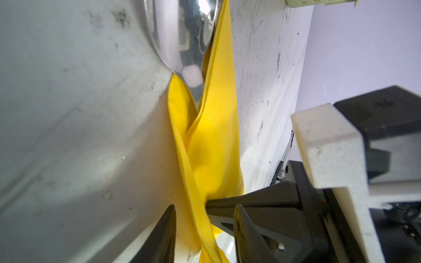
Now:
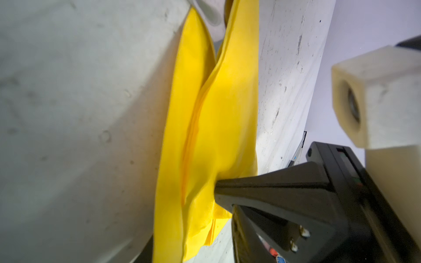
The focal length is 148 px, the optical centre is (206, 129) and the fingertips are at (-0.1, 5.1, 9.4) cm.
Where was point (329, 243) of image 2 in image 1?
[299, 254]
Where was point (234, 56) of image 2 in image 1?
[213, 103]
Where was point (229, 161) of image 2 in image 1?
[216, 184]
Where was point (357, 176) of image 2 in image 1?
[322, 193]
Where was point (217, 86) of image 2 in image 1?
[199, 131]
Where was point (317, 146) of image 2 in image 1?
[292, 166]
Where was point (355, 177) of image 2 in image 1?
[321, 194]
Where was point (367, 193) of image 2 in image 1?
[329, 209]
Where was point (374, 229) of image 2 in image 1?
[332, 240]
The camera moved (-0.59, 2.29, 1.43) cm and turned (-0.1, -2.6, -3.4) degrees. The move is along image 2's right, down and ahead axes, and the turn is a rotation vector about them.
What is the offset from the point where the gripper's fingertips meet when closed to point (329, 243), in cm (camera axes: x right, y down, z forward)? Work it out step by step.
Same point in image 1: (299, 254)
Lens distortion: small
Without the rotation = (299, 254) rotated by (0.1, 2.6, 3.4) degrees = (301, 263)
Parallax in x = 301 - 329 = -28 px
Pixels from centre = 301 - 206 = 95 px
Depth = (focal length × move right - pixels from centre × move ahead) / parallax = (148 × (-0.59) - 95 × 1.43) / (-28) = (-87.32 - 135.85) / (-28) = -223.17 / (-28) = 8.0 cm
Right of the camera ≈ 6.6 cm
Down from the camera ≈ 5.8 cm
From the fingertips = (right, down, depth) - fingertips = (6.6, 5.8, 8.0) - (-0.1, 5.1, 9.4) = (6.7, 0.7, -1.4) cm
Would closing now pinch that exact spot? no
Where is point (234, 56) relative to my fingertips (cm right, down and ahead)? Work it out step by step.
Same point in image 1: (213, 103)
Lens distortion: small
Without the rotation = (213, 103) rotated by (0.1, 2.6, 3.4) degrees = (221, 103)
Parallax in y = 103 - 56 = 47 px
Pixels from centre = 103 - 129 = -26 px
Depth = (focal length × move down - pixels from centre × move ahead) / parallax = (148 × 2.29 - (-26) × 1.43) / 47 = (338.92 - (-37.18)) / 47 = 376.1 / 47 = 8.0 cm
Right of the camera ≈ 1.5 cm
Down from the camera ≈ -3.7 cm
From the fingertips = (right, down, depth) - fingertips = (1.5, -3.7, 8.0) - (-0.1, 5.1, 9.4) = (1.6, -8.8, -1.4) cm
Would closing now pinch that exact spot? no
